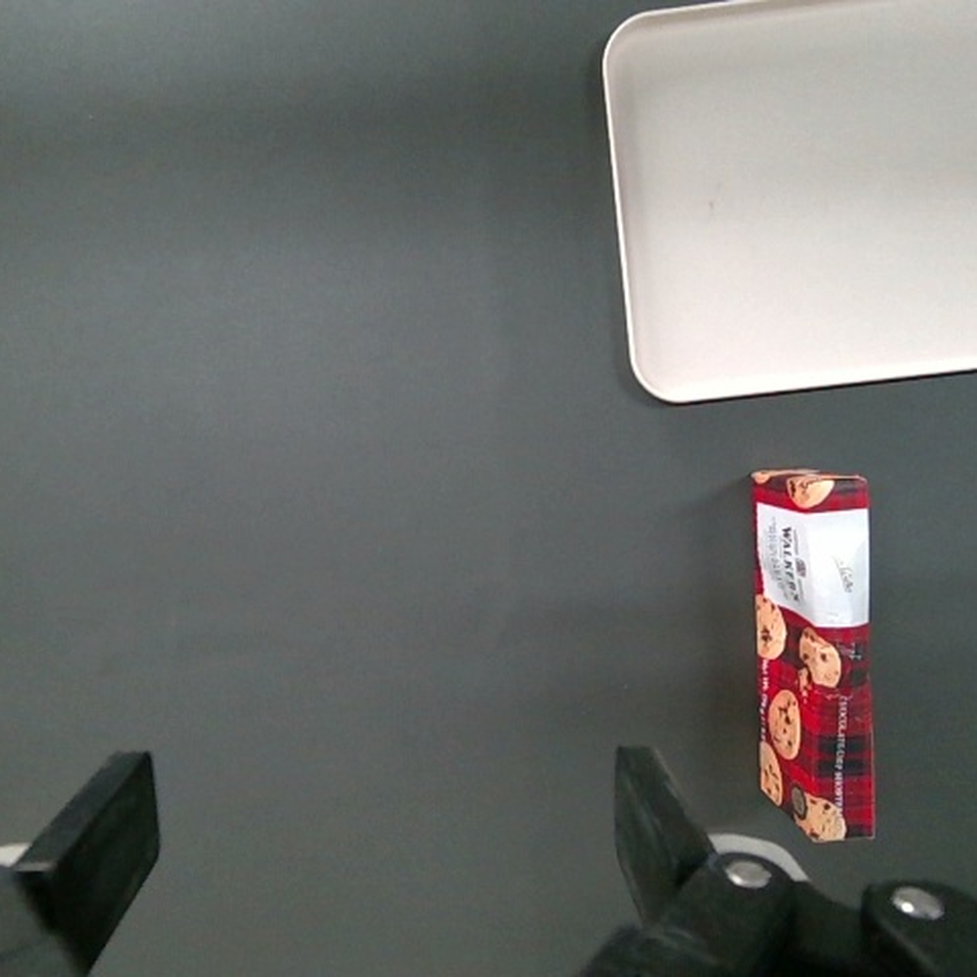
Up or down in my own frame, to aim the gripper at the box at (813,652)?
down
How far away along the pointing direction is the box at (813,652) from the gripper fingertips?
320 mm
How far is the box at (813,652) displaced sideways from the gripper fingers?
252 mm to the right
